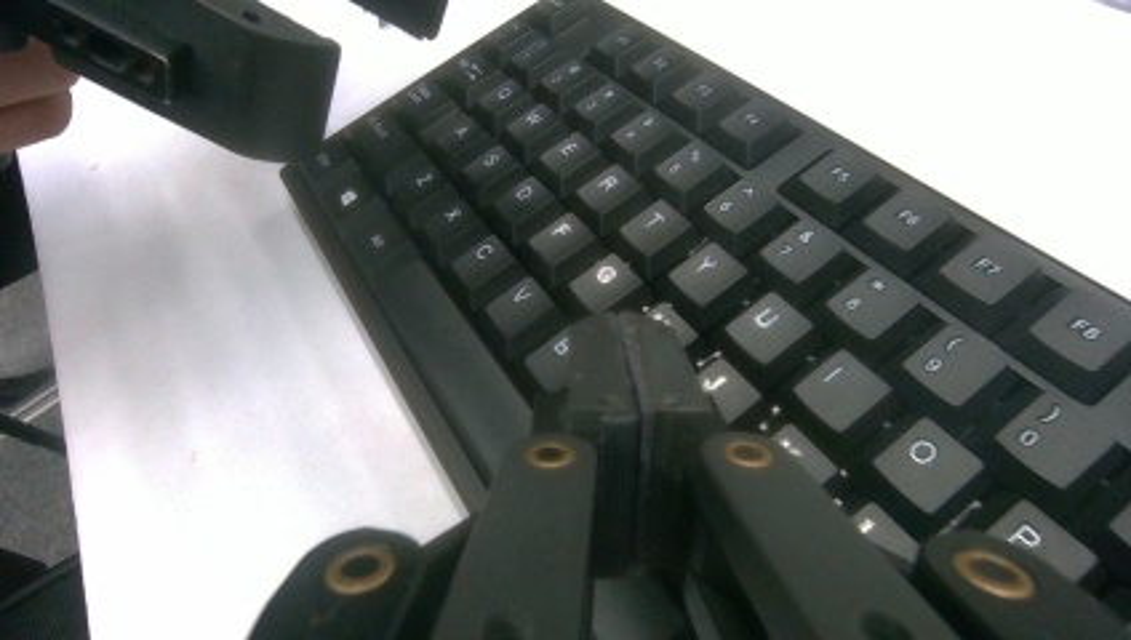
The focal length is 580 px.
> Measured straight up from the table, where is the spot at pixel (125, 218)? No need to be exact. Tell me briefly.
Its height is 0in.
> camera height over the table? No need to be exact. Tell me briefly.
The camera is at 5in.
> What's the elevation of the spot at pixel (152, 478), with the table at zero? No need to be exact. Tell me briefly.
Its height is 0in.
